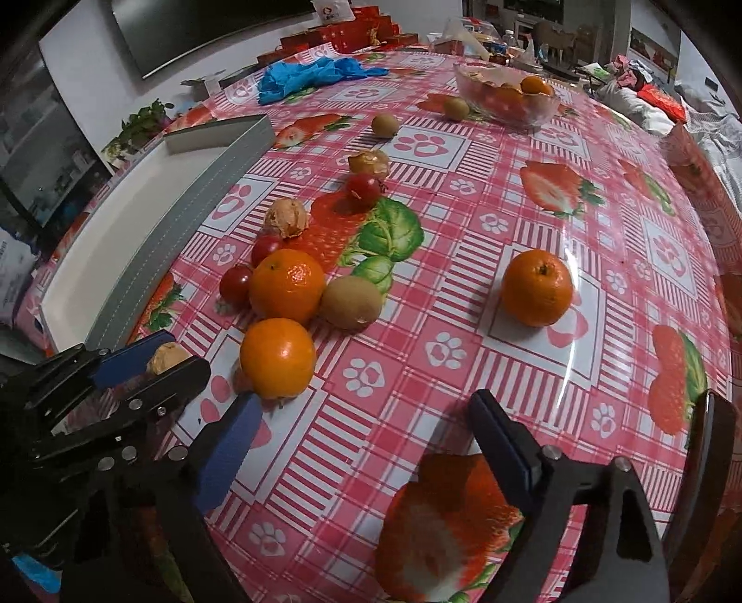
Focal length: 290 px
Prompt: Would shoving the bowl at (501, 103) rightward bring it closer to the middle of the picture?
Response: no

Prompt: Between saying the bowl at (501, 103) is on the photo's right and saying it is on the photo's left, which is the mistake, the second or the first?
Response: the second

